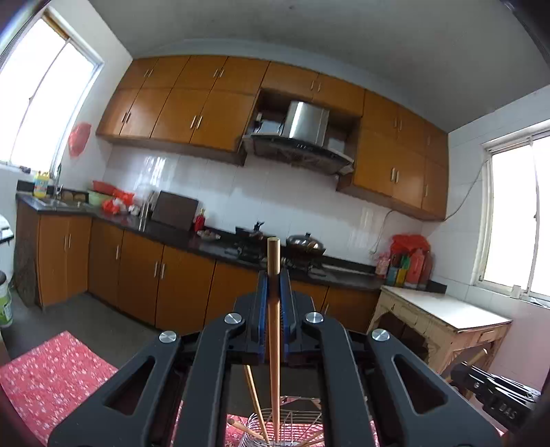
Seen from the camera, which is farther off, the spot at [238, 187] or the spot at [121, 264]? the spot at [238, 187]
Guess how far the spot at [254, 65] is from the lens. around 1.50 m
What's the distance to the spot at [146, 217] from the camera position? around 1.73 m
